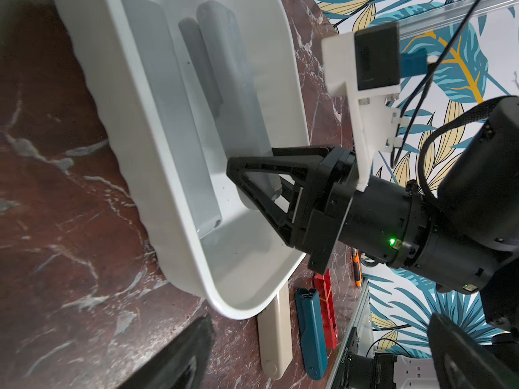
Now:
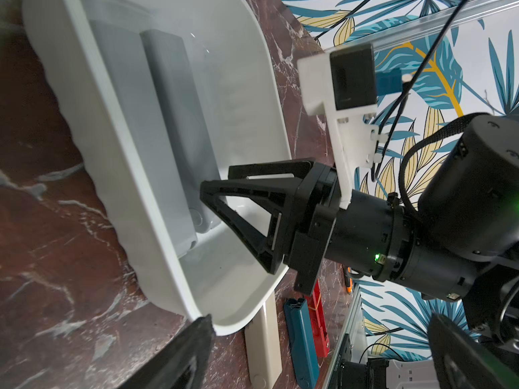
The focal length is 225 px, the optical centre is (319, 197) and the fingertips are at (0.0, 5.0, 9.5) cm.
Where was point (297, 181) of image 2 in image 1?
[319, 158]
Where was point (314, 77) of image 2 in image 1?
[337, 58]
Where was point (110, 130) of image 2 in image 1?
[138, 108]
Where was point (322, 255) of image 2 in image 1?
[337, 234]
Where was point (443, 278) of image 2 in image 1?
[460, 268]
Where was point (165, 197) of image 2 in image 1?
[189, 178]
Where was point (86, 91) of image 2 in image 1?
[114, 65]
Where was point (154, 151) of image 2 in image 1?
[180, 131]
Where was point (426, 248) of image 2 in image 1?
[443, 236]
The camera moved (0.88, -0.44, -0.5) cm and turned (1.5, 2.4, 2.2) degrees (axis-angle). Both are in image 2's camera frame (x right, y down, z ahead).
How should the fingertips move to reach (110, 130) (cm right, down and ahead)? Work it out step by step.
Match in image 1: (138, 108)
Lens distortion: small, but non-square pixels can throw off triangulation
Depth by eye ≈ 10.4 cm
Right of the camera ≈ -9.7 cm
Down from the camera ≈ -2.9 cm
From the fingertips = (right, down, depth) − fingertips = (-9.7, -2.9, 10.4) − (0.0, 5.0, 9.5) = (-9.7, -7.9, 0.9) cm
Between the fingers? no
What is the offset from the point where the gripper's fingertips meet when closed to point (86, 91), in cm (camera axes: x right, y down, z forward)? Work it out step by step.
Match in image 1: (114, 65)
Lens distortion: small, but non-square pixels can throw off triangulation
Depth by eye ≈ 11.2 cm
Right of the camera ≈ -11.7 cm
Down from the camera ≈ -5.0 cm
From the fingertips = (right, down, depth) − fingertips = (-11.7, -5.0, 11.2) − (0.0, 5.0, 9.5) = (-11.7, -10.0, 1.7) cm
Between the fingers? no
